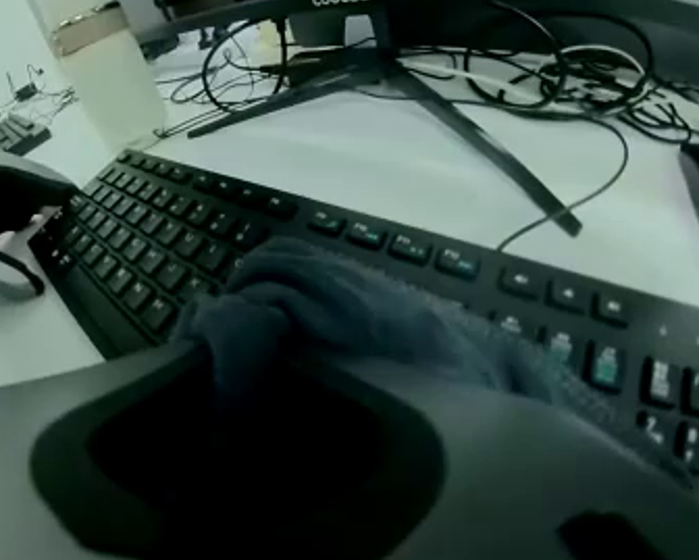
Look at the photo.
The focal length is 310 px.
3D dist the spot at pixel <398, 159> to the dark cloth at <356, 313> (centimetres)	14.5
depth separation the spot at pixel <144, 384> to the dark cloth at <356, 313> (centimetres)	4.6
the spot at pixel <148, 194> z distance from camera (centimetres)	17.8
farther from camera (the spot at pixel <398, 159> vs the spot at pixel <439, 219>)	spot at pixel <398, 159>
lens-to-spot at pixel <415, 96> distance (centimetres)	25.9
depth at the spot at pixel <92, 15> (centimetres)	14.5
